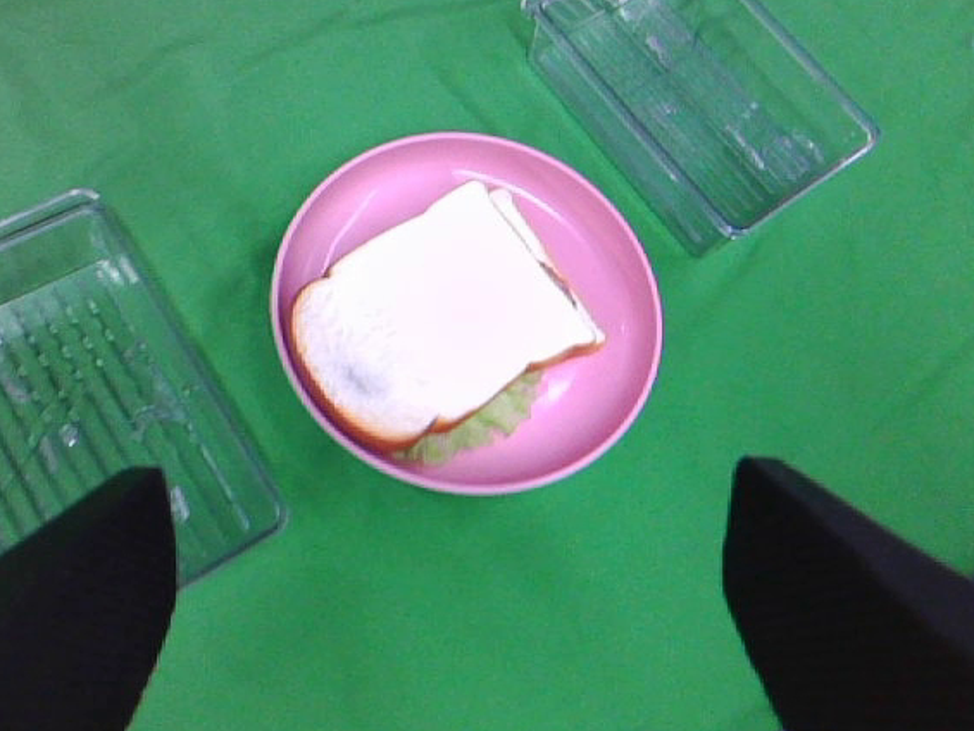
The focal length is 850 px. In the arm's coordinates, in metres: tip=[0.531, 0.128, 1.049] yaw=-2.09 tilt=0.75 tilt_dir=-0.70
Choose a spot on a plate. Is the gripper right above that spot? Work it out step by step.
Plate: pixel (592, 397)
Going straight down, the gripper lands at: (324, 600)
Gap right in the picture ≈ 0.140 m
Gap up in the picture ≈ 0.106 m
Picture right, in the arm's axes = (cos(yaw), sin(yaw)) = (cos(-2.09), sin(-2.09)) = (-0.496, -0.868)
Picture up, in the arm's axes = (-sin(yaw), cos(yaw)) = (0.868, -0.496)
Move = gap right × picture right + gap up × picture up = 0.140 × (-0.496, -0.868) + 0.106 × (0.868, -0.496) = (0.023, -0.174) m
New position = tip + move = (0.531, 0.128) + (0.023, -0.174) = (0.554, -0.046) m
Length of the move = √(0.023² + (-0.174)²) = 0.176 m
Lined up (within 0.02 m)? 0.176 ≥ 0.02, so no
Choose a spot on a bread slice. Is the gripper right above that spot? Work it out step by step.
Bread slice: pixel (454, 302)
Going straight down, the gripper lands at: (324, 600)
Gap right in the picture ≈ 0.054 m
Gap up in the picture ≈ 0.140 m
Picture right, in the arm's axes = (cos(yaw), sin(yaw)) = (cos(-2.09), sin(-2.09)) = (-0.496, -0.868)
Picture up, in the arm's axes = (-sin(yaw), cos(yaw)) = (0.868, -0.496)
Move = gap right × picture right + gap up × picture up = 0.054 × (-0.496, -0.868) + 0.140 × (0.868, -0.496) = (0.095, -0.116) m
New position = tip + move = (0.531, 0.128) + (0.095, -0.116) = (0.626, 0.012) m
Length of the move = √(0.095² + (-0.116)²) = 0.150 m
Lined up (within 0.02 m)? 0.150 ≥ 0.02, so no
